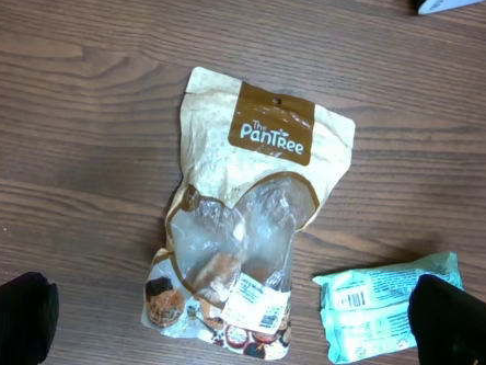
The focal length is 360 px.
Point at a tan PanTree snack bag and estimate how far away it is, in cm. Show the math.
Pixel: (266, 149)
Opposite edges: (201, 339), (277, 94)
Apparent size = √((277 − 201)² + (339 − 94)²) = 257 px
Physical size ≈ 21.3 cm
Distance = focal length × physical size ÷ apparent size = 360 × 21.3 ÷ 257 = 29.8 cm
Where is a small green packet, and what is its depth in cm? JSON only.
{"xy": [366, 294], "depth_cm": 30.4}
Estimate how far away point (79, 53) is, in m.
0.305
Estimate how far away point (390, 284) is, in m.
0.305
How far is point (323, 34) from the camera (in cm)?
32.3
